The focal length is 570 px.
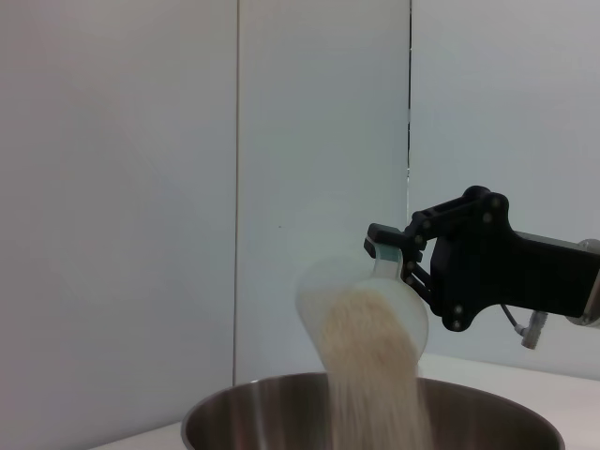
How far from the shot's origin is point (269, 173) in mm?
716

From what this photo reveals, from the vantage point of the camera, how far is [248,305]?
2.246 feet

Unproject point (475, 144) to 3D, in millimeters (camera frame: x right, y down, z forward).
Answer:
(286, -130, 903)

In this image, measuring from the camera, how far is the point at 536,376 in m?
0.79

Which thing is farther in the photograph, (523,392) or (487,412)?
(523,392)

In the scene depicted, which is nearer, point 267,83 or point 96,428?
point 96,428

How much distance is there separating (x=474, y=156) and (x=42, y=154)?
647 millimetres

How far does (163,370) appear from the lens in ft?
1.94

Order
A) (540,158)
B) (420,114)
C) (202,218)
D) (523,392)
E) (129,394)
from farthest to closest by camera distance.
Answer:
(420,114) → (540,158) → (523,392) → (202,218) → (129,394)

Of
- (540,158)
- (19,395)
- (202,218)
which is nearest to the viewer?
(19,395)

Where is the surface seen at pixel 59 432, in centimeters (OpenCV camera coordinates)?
(-20.6, 18.1, 50.8)

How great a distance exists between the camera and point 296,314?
0.75 meters

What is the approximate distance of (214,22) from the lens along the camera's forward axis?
0.65m

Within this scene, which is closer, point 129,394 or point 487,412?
point 487,412

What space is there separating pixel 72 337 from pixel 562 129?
2.270ft

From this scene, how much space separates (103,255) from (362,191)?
44.7 cm

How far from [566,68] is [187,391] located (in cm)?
67.1

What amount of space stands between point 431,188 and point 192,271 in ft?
1.60

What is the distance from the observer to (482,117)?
0.90 meters

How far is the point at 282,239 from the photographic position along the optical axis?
733 millimetres

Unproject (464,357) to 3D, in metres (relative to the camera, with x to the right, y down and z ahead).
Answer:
(0.266, 0.203, 0.896)

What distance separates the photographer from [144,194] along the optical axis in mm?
574

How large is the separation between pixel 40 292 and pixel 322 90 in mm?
473
